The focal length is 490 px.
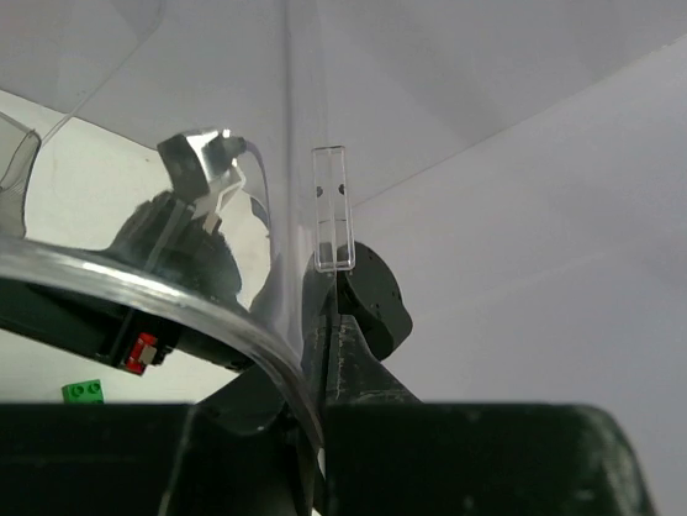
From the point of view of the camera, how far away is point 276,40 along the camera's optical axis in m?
0.52

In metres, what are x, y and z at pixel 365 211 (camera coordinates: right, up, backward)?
(0.041, 0.086, -0.906)

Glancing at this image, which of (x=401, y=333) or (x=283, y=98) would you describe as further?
(x=283, y=98)

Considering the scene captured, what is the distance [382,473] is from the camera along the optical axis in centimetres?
3.1

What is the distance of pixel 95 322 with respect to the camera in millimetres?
251

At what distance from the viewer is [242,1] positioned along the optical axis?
1.534 feet

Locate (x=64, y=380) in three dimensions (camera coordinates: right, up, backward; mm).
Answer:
(-257, -113, -441)

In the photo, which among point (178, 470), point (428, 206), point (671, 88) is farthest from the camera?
point (428, 206)

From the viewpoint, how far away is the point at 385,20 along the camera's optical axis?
1.736 ft

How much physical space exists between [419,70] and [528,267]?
12.83 inches

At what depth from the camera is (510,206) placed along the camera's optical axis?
755mm

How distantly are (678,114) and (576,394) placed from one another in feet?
1.31

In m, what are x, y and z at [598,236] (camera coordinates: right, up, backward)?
(0.359, 0.030, -0.675)

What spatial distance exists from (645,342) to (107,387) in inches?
25.22

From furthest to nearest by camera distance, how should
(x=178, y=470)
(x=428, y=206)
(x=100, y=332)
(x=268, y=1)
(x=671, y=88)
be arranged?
(x=428, y=206) > (x=671, y=88) > (x=268, y=1) > (x=100, y=332) > (x=178, y=470)

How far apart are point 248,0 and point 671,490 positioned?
2.392 ft

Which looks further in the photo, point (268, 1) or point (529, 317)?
point (529, 317)

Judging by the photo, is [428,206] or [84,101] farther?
[428,206]

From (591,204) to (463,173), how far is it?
8.14 inches

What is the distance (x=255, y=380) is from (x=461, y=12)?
0.56m

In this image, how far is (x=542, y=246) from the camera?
717mm

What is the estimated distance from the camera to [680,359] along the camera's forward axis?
59.2 centimetres

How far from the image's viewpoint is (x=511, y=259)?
0.74 metres
